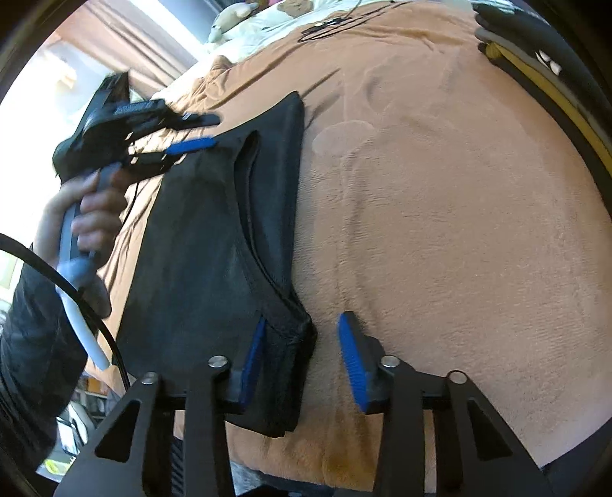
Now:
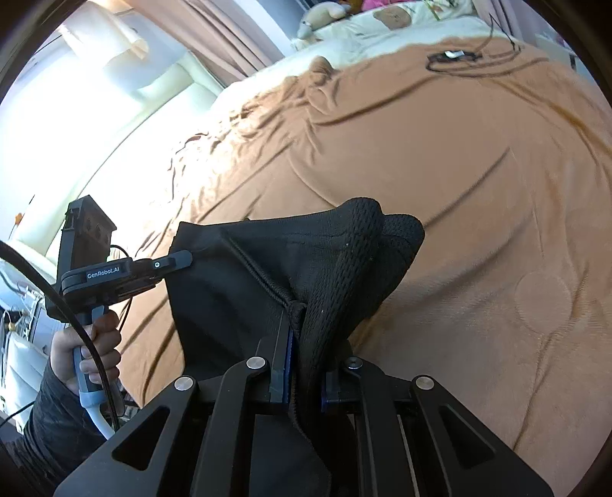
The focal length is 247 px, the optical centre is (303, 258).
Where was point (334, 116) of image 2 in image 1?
[221, 98]
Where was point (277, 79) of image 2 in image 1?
[189, 83]
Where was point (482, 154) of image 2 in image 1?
[306, 84]
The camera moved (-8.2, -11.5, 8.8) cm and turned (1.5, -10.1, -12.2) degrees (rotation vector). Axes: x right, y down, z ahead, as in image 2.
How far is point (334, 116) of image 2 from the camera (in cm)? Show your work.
Same point in image 1: (221, 98)
Lens distortion: too large to triangulate
Estimated depth ≈ 40.3 cm
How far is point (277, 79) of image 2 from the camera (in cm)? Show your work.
Same point in image 1: (189, 83)
Lens distortion: too large to triangulate
Estimated depth ≈ 81.1 cm
